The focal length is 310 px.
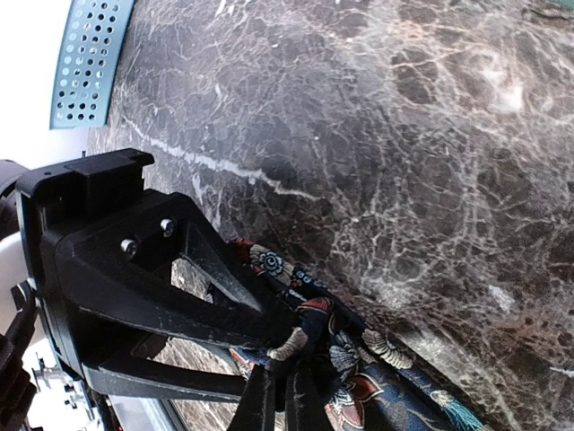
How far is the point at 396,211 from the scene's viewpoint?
0.285 feet

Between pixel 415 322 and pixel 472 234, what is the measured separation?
0.032m

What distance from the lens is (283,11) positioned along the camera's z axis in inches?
4.55

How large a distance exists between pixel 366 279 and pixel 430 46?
7.6cm

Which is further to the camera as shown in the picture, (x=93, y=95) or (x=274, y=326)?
(x=93, y=95)

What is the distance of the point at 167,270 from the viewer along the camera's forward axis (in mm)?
137

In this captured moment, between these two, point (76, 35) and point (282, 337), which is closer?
point (282, 337)

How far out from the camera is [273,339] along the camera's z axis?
3.52 inches

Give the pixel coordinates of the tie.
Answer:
[377,377]

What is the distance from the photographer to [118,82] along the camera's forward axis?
32.2cm

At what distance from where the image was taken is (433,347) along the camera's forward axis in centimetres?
7.8

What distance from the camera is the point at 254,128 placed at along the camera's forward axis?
0.438ft

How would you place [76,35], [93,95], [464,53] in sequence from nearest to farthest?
[464,53]
[76,35]
[93,95]

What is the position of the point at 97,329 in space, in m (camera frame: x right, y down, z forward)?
(-0.070, 0.044, 0.100)

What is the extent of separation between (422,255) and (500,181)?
0.031 metres

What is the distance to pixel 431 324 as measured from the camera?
79mm

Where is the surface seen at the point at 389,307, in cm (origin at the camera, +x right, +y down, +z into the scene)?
(3.5, 2.9, 9.0)
